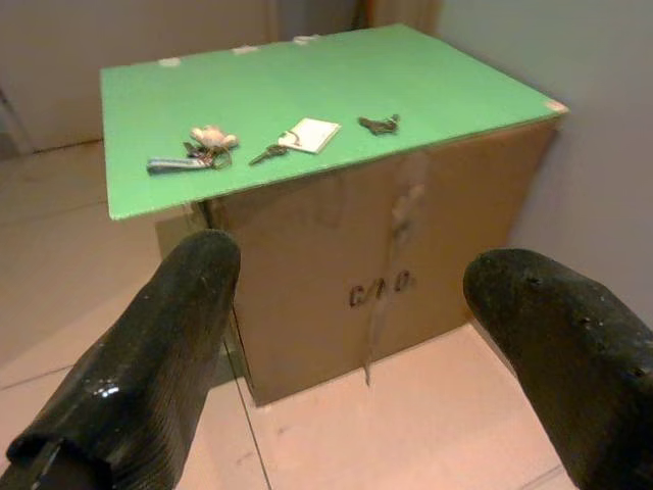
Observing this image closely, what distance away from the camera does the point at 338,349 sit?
79.3 centimetres

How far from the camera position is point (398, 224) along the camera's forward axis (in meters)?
0.607

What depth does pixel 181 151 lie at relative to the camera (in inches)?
20.43

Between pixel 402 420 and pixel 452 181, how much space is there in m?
0.479

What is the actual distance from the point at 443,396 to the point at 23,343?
34.43 inches

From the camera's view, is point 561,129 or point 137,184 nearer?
point 137,184

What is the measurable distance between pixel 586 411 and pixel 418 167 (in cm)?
50.2

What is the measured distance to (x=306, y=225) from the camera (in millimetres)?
540

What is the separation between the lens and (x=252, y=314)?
0.622 m

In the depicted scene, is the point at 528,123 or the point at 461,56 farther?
the point at 461,56

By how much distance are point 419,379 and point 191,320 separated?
0.870 m

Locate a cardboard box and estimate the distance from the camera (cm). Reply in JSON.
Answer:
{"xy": [347, 277], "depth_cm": 65.4}

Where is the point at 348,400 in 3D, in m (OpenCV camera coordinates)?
(0.043, 0.317, 0.848)

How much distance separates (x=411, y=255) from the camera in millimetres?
675

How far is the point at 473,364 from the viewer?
0.887 m

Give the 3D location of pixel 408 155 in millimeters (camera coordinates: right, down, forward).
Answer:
(101, -104, 529)

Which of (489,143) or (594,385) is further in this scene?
(489,143)

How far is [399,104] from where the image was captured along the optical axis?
60.2cm
